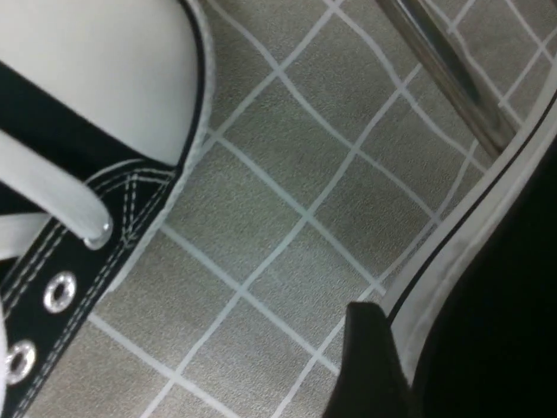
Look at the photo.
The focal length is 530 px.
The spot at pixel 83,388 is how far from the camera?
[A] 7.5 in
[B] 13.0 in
A
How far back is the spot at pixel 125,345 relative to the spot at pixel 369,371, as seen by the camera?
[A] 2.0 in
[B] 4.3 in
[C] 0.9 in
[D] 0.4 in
B
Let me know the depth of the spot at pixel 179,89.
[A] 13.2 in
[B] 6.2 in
B
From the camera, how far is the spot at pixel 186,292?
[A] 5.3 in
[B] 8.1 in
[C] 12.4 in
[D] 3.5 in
B
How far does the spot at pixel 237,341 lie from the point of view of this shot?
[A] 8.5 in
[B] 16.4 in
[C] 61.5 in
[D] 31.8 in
A
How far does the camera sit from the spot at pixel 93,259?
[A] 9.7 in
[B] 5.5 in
B
